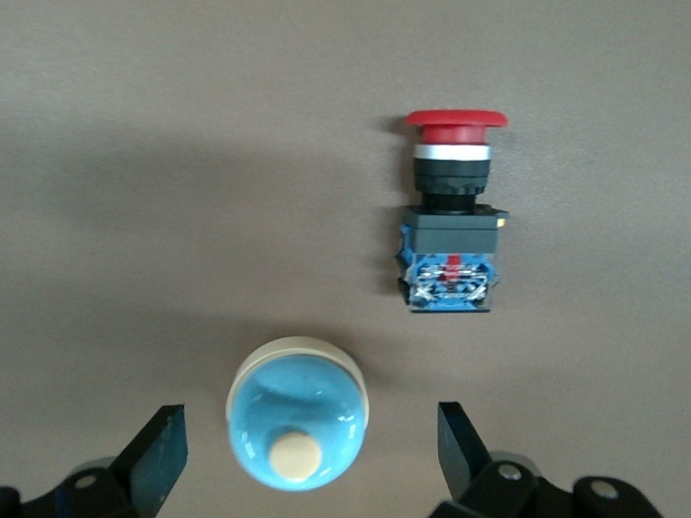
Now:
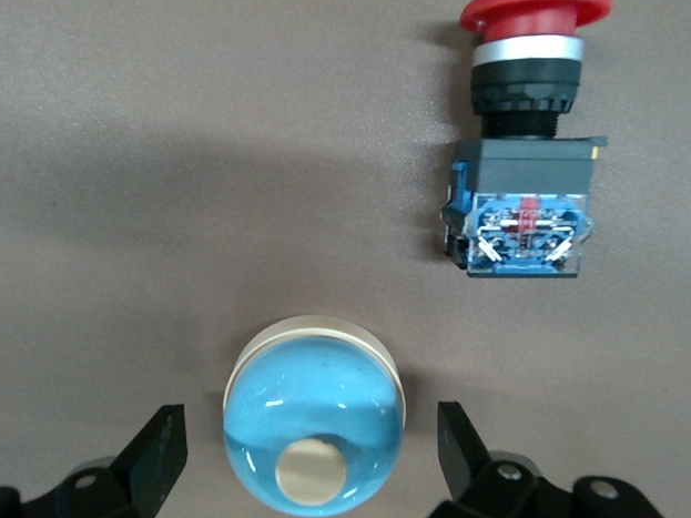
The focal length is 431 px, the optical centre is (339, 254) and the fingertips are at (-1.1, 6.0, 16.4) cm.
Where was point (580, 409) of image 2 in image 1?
[505, 406]
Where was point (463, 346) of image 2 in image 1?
[411, 359]
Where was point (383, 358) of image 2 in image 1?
[350, 370]
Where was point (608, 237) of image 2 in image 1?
[513, 280]
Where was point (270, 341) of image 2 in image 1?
[264, 358]
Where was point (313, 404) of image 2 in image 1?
[297, 406]
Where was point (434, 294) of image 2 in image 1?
[389, 320]
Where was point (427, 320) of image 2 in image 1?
[384, 339]
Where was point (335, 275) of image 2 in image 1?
[313, 304]
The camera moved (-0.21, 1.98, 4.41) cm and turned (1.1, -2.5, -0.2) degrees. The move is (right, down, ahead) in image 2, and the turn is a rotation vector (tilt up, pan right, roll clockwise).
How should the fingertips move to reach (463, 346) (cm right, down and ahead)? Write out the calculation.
In image 1: (411, 359)
Lens distortion: small
Corrected for the turn = (411, 359) rotated by (-1.1, 2.5, 0.2) degrees = (431, 369)
Shift in x = 431 - 463 = -32 px
Pixels from centre = 431 - 339 = 92 px
Depth = (focal length × move right - pixels from centre × move ahead) / shift = (431 × (-0.21) - 92 × 4.41) / (-32) = (-90.51 - 405.72) / (-32) = -496.23 / (-32) = 15.5 cm
Right of the camera = (x - centre x) × depth / focal length = (463 - 339) × 15.5 / 431 = 4.5 cm
Down from the camera = (y - centre y) × depth / focal length = (346 - 254) × 15.5 / 431 = 3.3 cm
Offset = (right, down, depth) - fingertips = (4.5, 3.3, 15.5) - (-1.1, 6.0, 16.4) = (5.6, -2.7, -0.9) cm
Would the fingertips close on that exact spot? no
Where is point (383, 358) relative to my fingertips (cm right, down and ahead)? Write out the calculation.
In image 1: (350, 370)
Lens distortion: small
Corrected for the turn = (350, 370) rotated by (-1.1, 2.5, 0.2) degrees = (369, 379)
Shift in y = 379 - 358 = 21 px
Pixels from centre = 379 - 254 = 125 px
Depth = (focal length × move down - pixels from centre × move ahead) / shift = (431 × 1.98 - 125 × 4.41) / 21 = (853.38 - 551.25) / 21 = 302.13 / 21 = 14.4 cm
Right of the camera = (x - centre x) × depth / focal length = (383 - 339) × 14.4 / 431 = 1.5 cm
Down from the camera = (y - centre y) × depth / focal length = (358 - 254) × 14.4 / 431 = 3.5 cm
Offset = (right, down, depth) - fingertips = (1.5, 3.5, 14.4) - (-1.1, 6.0, 16.4) = (2.6, -2.5, -2.0) cm
Would the fingertips close on that exact spot? no
